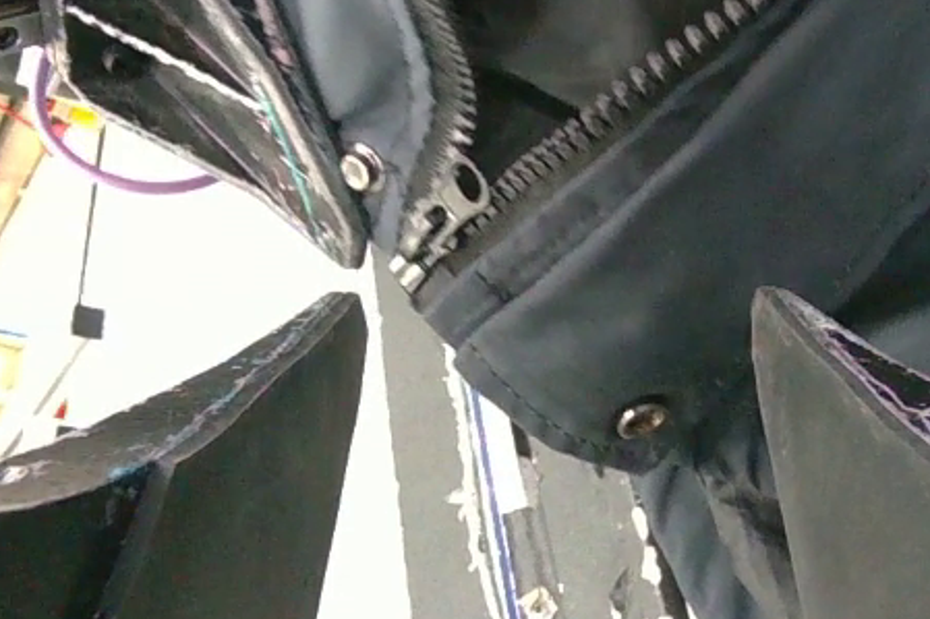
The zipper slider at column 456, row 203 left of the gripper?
yes
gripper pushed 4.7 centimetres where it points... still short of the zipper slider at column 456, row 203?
no
